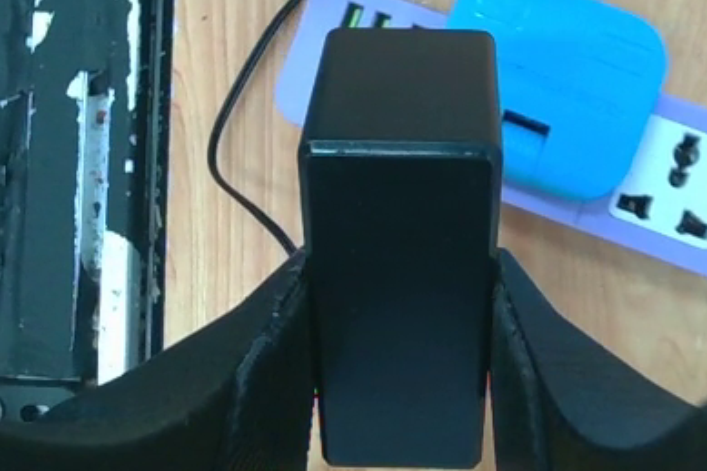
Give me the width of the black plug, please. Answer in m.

0.03

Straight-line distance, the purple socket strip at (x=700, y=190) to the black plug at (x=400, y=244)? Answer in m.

0.15

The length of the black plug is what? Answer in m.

0.08

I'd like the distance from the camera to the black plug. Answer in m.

0.12

